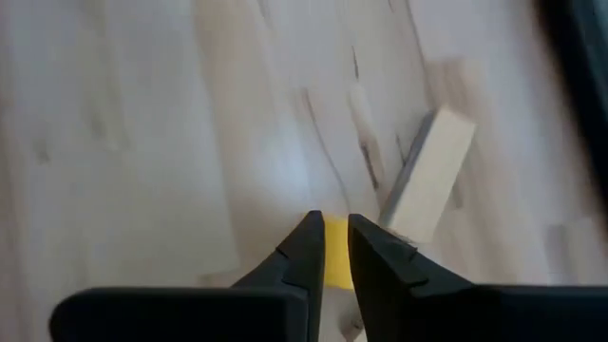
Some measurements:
[request] vector from the fingertips to the tilted tan bar, camera axes (x right, y up, z backward), in millimetres?
[reply] (50, 22, -52)
